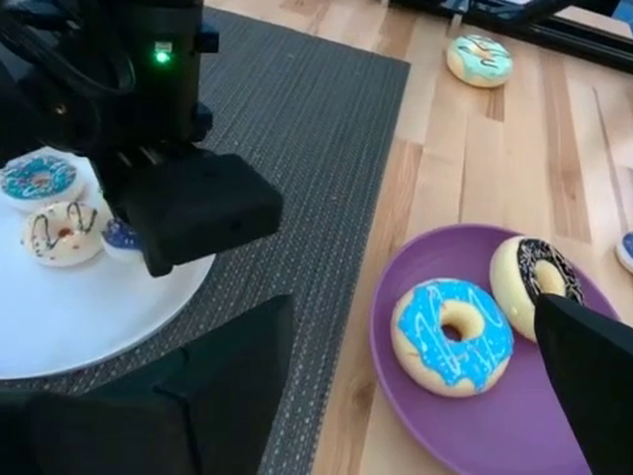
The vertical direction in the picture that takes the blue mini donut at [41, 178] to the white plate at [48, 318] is down.
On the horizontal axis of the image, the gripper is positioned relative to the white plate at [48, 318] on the right.
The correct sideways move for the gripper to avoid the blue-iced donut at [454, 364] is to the left.
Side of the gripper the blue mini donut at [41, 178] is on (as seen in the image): left
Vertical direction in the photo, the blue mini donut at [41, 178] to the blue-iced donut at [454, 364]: down.
